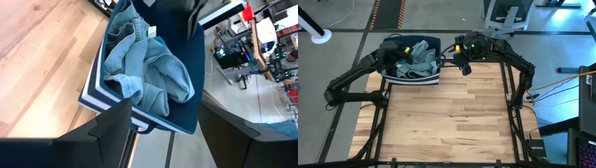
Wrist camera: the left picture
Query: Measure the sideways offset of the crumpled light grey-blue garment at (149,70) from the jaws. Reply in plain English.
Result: Laterally, the crumpled light grey-blue garment at (149,70) lies away from the gripper tips by 0.9 cm to the left.
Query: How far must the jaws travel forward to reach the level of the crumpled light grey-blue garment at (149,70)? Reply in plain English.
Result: The axial distance from the jaws to the crumpled light grey-blue garment at (149,70) is 33.0 cm.
